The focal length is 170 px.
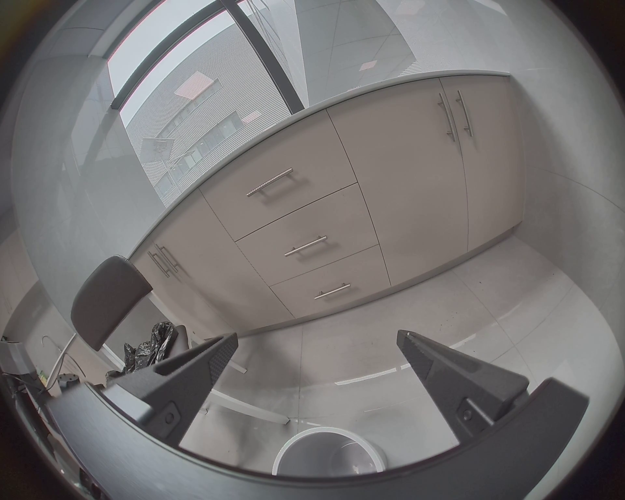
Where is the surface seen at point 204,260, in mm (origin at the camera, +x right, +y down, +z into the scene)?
(-432, 41, 600)

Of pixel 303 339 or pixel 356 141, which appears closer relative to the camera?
pixel 356 141

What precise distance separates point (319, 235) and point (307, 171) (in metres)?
0.202

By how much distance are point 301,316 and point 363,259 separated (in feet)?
1.290

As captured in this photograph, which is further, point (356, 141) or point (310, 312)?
point (310, 312)

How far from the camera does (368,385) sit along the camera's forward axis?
0.475 metres

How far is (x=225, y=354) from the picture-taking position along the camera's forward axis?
7.4cm

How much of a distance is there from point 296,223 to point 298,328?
59.3 centimetres

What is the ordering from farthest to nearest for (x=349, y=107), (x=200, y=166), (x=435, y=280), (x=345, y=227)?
(x=200, y=166) > (x=435, y=280) > (x=345, y=227) > (x=349, y=107)

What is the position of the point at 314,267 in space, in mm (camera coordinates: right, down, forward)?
(5, 63, 609)

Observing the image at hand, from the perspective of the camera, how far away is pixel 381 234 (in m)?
0.538

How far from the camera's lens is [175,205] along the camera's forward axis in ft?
1.568

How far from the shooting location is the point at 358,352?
60.1 centimetres

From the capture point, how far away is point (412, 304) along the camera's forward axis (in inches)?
25.71

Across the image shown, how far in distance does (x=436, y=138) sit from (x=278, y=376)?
107.5 centimetres

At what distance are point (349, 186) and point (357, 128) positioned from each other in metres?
0.163

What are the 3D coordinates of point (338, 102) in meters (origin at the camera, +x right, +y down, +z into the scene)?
(0.064, -0.382, 0.346)

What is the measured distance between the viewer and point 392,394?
41.3cm

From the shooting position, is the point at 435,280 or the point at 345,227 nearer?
the point at 345,227

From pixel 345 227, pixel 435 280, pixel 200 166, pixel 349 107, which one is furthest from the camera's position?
pixel 200 166

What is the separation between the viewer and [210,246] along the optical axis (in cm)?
56.9

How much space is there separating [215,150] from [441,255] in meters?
1.330

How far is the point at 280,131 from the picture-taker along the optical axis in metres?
0.390
